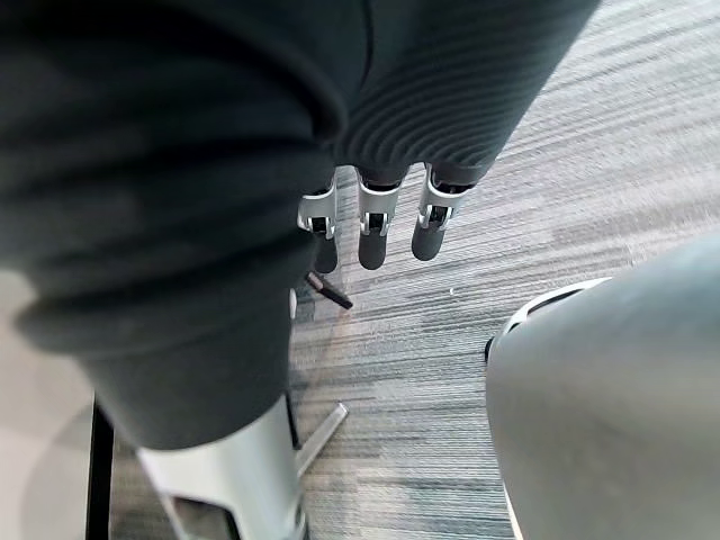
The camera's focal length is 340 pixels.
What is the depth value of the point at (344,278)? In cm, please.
67.7cm.

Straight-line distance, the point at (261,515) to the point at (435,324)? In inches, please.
21.4in.

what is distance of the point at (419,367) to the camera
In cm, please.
58.5cm.

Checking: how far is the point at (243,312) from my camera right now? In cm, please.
5.6cm.

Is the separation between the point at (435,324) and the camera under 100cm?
Yes.

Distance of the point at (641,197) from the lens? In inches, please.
19.7in.

